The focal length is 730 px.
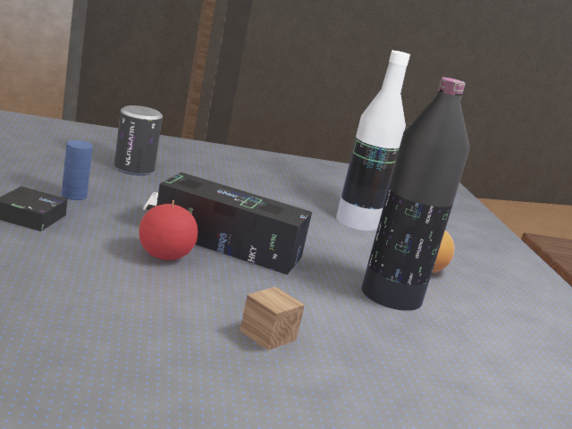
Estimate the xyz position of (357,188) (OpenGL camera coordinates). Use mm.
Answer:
(122, 45, -1245)

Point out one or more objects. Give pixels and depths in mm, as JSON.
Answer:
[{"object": "box", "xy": [240, 222], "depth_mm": 1034}, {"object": "can", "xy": [138, 140], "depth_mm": 1264}, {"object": "cylinder", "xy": [77, 170], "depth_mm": 1111}]

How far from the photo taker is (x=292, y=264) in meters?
1.05

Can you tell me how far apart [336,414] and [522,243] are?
2.458 ft

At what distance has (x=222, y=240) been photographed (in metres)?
1.05

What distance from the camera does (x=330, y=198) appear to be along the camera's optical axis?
54.72 inches

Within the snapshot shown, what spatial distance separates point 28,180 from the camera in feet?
3.83

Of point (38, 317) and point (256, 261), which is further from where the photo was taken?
point (256, 261)

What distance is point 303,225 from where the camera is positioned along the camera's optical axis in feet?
3.42

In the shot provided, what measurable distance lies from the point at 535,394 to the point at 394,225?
268mm

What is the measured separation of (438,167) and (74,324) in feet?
1.58

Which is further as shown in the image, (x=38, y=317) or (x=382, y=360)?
(x=382, y=360)

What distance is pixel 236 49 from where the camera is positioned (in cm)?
257.5

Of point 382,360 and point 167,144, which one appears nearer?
point 382,360

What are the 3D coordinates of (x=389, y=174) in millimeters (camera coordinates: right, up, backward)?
(175, 67, -1245)

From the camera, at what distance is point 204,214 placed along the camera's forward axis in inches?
41.28

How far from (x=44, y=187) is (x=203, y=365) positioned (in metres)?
0.52

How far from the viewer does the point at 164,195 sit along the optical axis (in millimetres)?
1060
